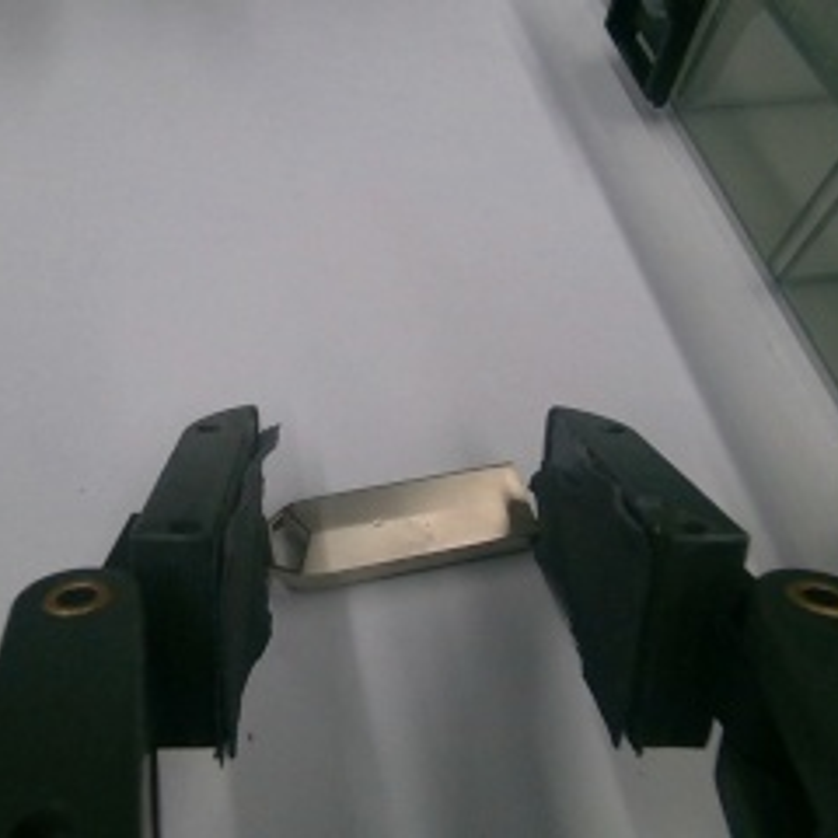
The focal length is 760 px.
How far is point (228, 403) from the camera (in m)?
0.122
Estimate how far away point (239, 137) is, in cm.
15.6
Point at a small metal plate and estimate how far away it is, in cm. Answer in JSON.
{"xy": [417, 525], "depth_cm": 11.0}
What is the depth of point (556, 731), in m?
0.097
